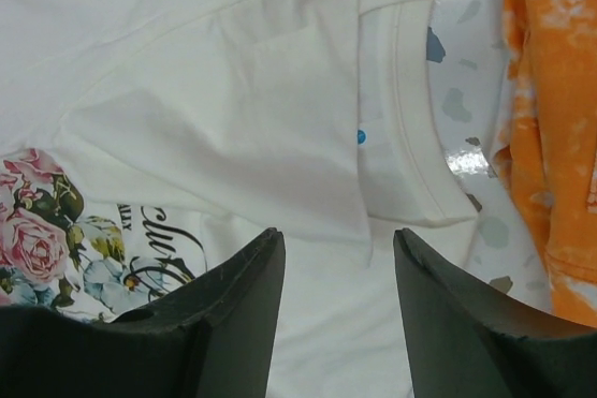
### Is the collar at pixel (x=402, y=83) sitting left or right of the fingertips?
right

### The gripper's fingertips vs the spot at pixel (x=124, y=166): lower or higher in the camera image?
lower

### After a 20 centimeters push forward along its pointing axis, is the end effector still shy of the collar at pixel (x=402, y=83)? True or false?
false

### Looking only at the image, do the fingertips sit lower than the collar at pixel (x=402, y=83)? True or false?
true

